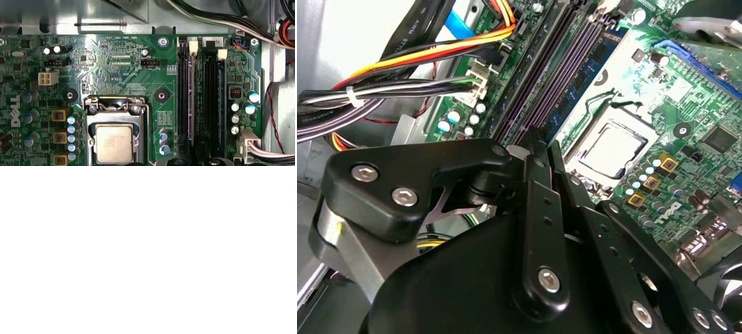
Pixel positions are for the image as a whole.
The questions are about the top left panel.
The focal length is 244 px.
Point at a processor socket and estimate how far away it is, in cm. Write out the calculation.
Position in the image: (115, 141)
Endpoints: (113, 124), (113, 164)
Span in the image = 164 − 124 = 40 px
True span ≈ 3.3 cm
Distance from the camera = focal length × true span ÷ span in the image = 244 × 3.3 ÷ 40 = 20.1 cm
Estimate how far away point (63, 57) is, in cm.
19.6
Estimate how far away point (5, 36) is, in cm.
19.6
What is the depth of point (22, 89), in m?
0.197
